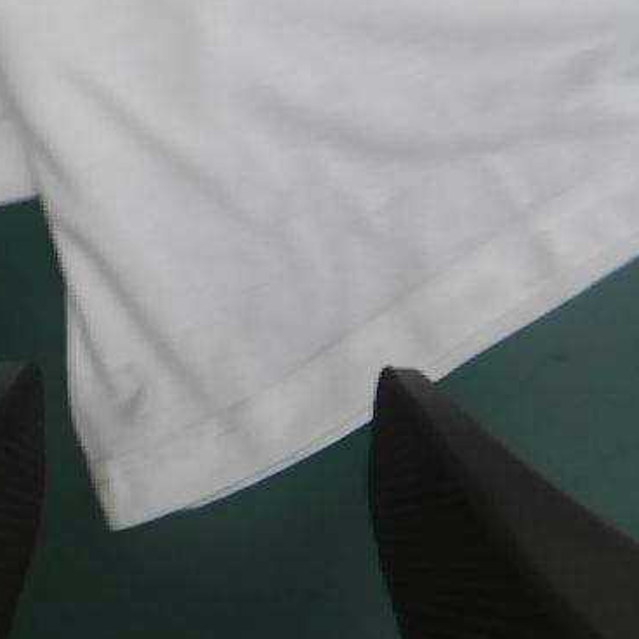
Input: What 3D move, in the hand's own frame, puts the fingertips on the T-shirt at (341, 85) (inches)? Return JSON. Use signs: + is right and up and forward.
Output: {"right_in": 1.7, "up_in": 0.4, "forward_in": 6.5}
